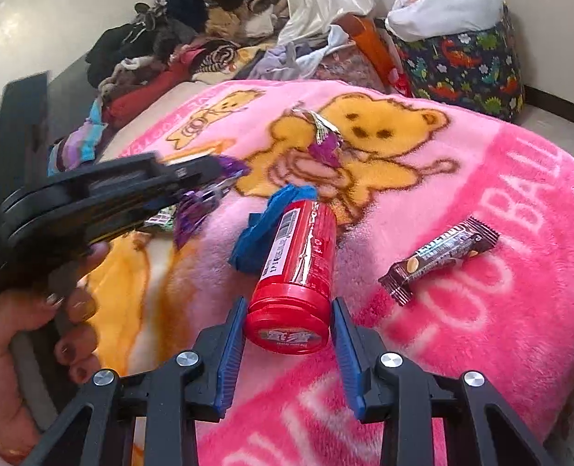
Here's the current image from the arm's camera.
Question: The surface at (378,384) further away than the surface at (322,26)?
Answer: nope

Question: depth of the surface at (361,68)
Tell me briefly.
Answer: About 46.3 inches from the camera.

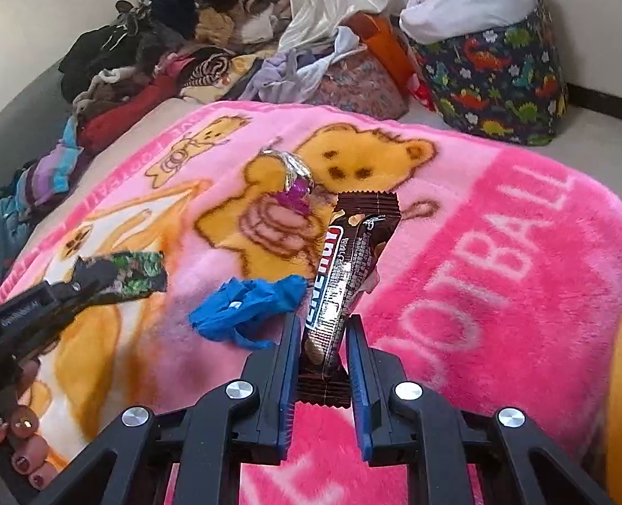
Question: The surface at (576,351) further away than the surface at (209,166)?
Answer: nope

Question: depth of the surface at (349,223)
Tell me briefly.
Answer: About 4.8 inches from the camera.

